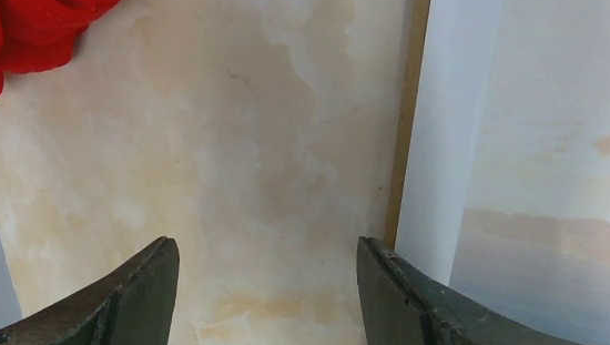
farther target (the spot at (x=535, y=74), the spot at (x=64, y=114)) - the spot at (x=64, y=114)
the spot at (x=437, y=27) depth value - 13.2 cm
depth order the spot at (x=496, y=146) vs the spot at (x=253, y=98) - farther - the spot at (x=253, y=98)
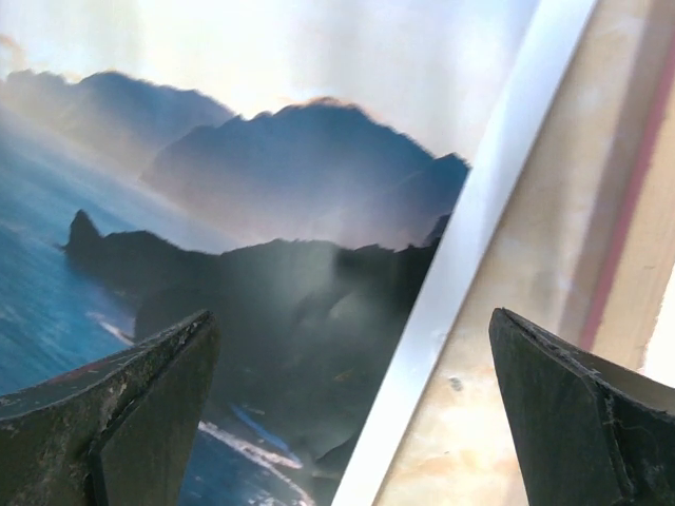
farther target (the spot at (x=207, y=435), the spot at (x=400, y=296)) - the spot at (x=207, y=435)
the spot at (x=564, y=467) depth value - 9.3 cm
depth order the spot at (x=605, y=140) vs the spot at (x=380, y=187) - farther - the spot at (x=380, y=187)
